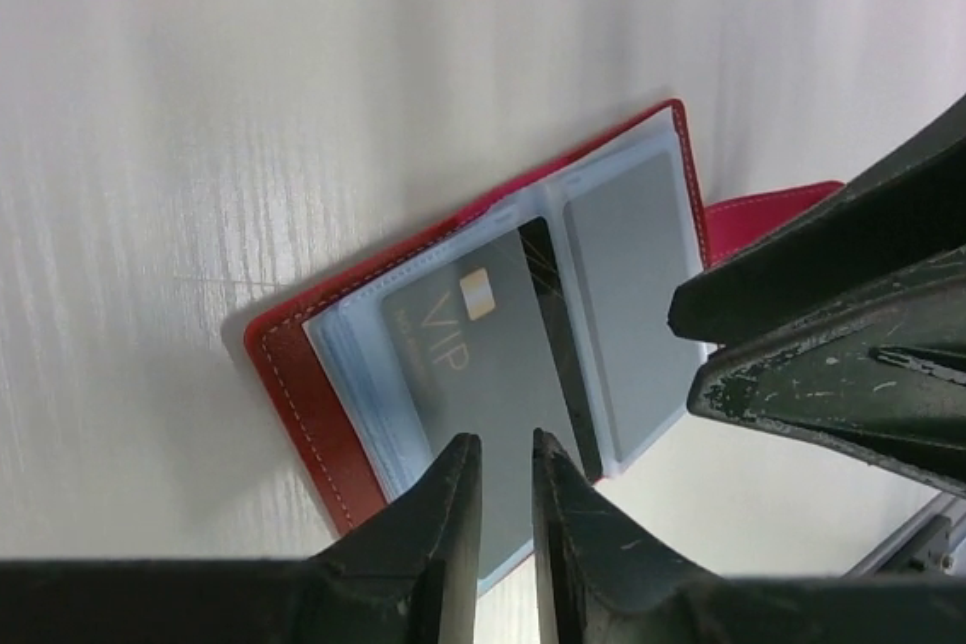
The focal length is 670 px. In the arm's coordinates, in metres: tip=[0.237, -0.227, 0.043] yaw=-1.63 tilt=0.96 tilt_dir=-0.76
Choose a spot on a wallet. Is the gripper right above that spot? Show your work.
Wallet: at (513, 319)
Where the gripper would land: (440, 427)
Gap right in the picture ≈ 0.024 m
Gap up in the picture ≈ 0.024 m
Picture right, in the arm's axes = (cos(yaw), sin(yaw)) = (cos(-1.63), sin(-1.63)) = (-0.059, -0.998)
Picture up, in the arm's axes = (-sin(yaw), cos(yaw)) = (0.998, -0.059)
Move = gap right × picture right + gap up × picture up = 0.024 × (-0.059, -0.998) + 0.024 × (0.998, -0.059) = (0.023, -0.025) m
Goal = tip + move = (0.237, -0.227) + (0.023, -0.025) = (0.260, -0.252) m
Distance to move = √(0.023² + (-0.025)²) = 0.034 m
Lined up (within 0.02 m)? 0.034 ≥ 0.02, so no
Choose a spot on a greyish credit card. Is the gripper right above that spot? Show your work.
Greyish credit card: at (476, 324)
Where the gripper would land: (440, 427)
Gap right in the picture ≈ 0.011 m
Gap up in the picture ≈ 0.025 m
Picture right, in the arm's axes = (cos(yaw), sin(yaw)) = (cos(-1.63), sin(-1.63)) = (-0.059, -0.998)
Picture up, in the arm's axes = (-sin(yaw), cos(yaw)) = (0.998, -0.059)
Move = gap right × picture right + gap up × picture up = 0.011 × (-0.059, -0.998) + 0.025 × (0.998, -0.059) = (0.024, -0.012) m
Goal = tip + move = (0.237, -0.227) + (0.024, -0.012) = (0.261, -0.239) m
Distance to move = √(0.024² + (-0.012)²) = 0.027 m
Lined up (within 0.02 m)? 0.027 ≥ 0.02, so no
